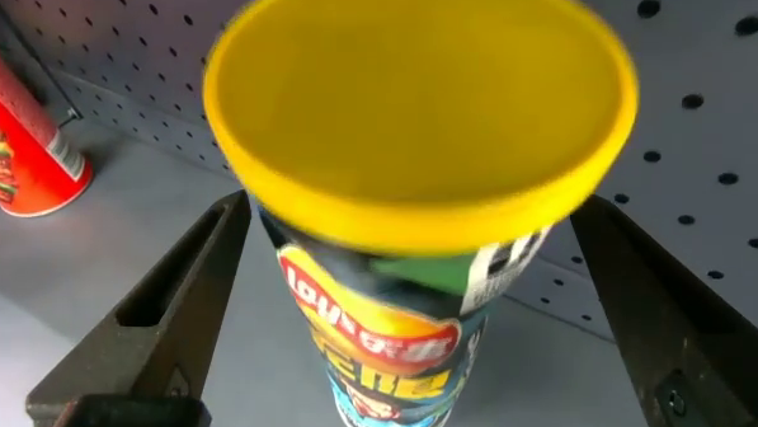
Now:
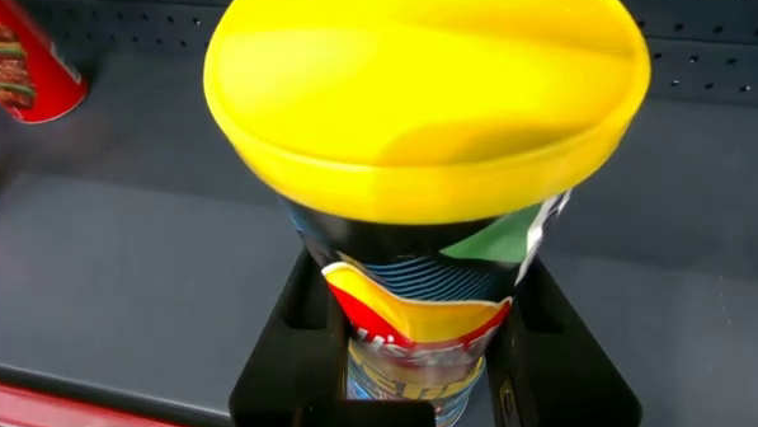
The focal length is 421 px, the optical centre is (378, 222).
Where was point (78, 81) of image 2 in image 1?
[76, 177]
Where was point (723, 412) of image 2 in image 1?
out of view
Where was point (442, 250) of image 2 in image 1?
on the gripper
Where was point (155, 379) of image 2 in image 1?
out of view
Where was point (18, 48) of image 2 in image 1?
[2, 148]
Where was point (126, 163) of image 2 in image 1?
[77, 299]
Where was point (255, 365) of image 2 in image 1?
on the gripper
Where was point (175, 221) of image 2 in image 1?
hidden
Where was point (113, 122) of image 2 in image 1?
[92, 235]
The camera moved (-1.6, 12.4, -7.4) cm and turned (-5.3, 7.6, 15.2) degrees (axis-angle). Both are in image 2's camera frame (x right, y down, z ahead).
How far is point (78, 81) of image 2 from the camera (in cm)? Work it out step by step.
In image 1: (76, 177)
Lens distortion: small
Corrected for the turn = (76, 177) rotated by (5.3, -7.6, -15.2) degrees = (-27, 229)
Parallax in y = 229 - 81 = 148 px
Pixels from centre = 229 - 222 = 7 px
Depth = (focal length · move down - pixels from centre · move ahead) / parallax = (421 · 12.4 - 7 · (-7.4)) / 148 = (5220.4 - (-51.8)) / 148 = 5272.2 / 148 = 35.6 cm
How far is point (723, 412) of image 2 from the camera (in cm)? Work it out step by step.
In image 1: out of view, so can't triangulate
Depth ≈ 21.8 cm
